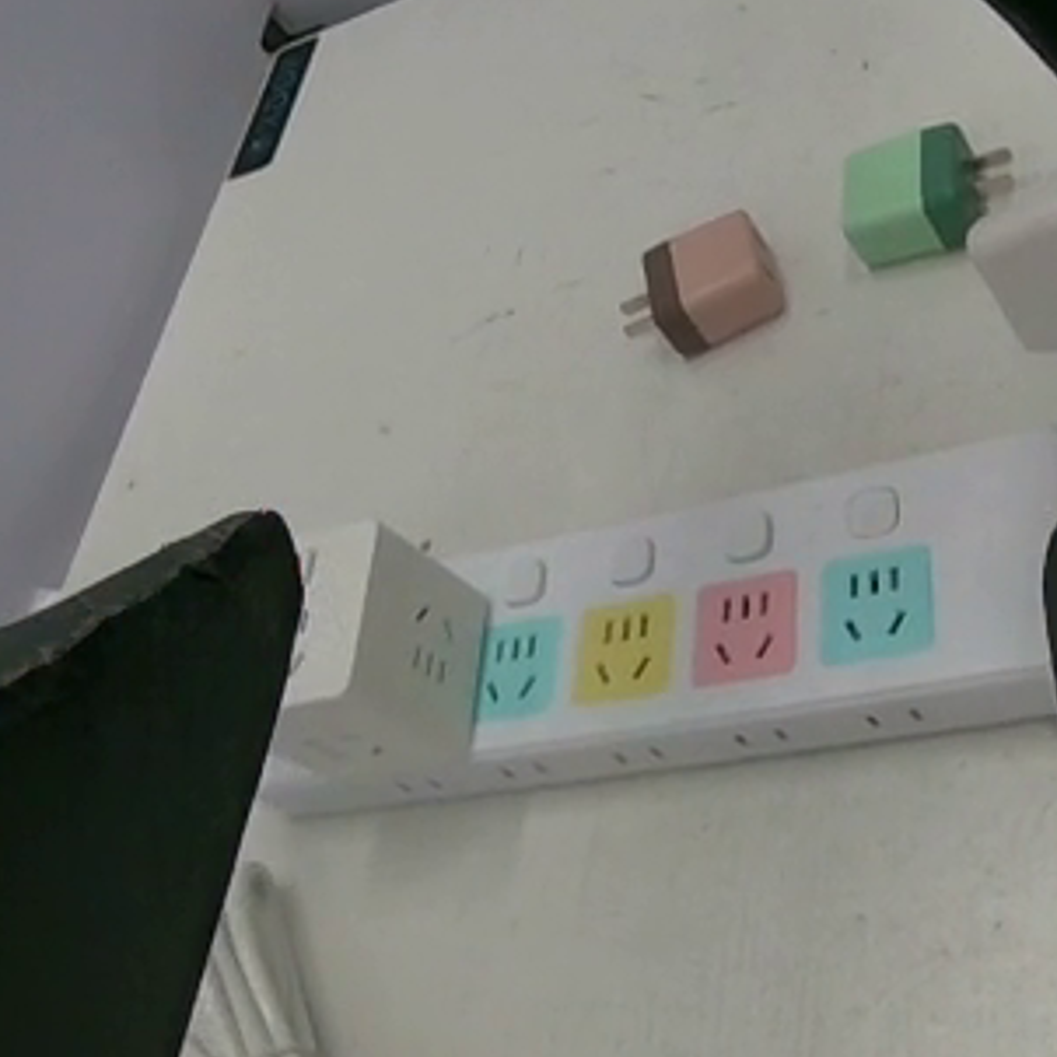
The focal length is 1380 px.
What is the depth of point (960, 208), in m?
0.48
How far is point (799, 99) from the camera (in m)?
0.58
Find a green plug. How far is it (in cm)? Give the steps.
Pixel: (915, 201)
Edge pixels: (846, 211), (986, 178)
Apparent size = √((986 − 846)² + (211 − 178)²) = 144 px
Real size ≈ 5.2 cm
Distance from the camera = focal length × real size ÷ apparent size = 1380 × 5.2 ÷ 144 = 49.8 cm
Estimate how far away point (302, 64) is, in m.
0.82
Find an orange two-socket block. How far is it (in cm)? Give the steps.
Pixel: (712, 278)
Edge pixels: (673, 240), (723, 340)
Apparent size = √((723 − 673)² + (340 − 240)²) = 112 px
Real size ≈ 4.4 cm
Distance from the camera = focal length × real size ÷ apparent size = 1380 × 4.4 ÷ 112 = 54.2 cm
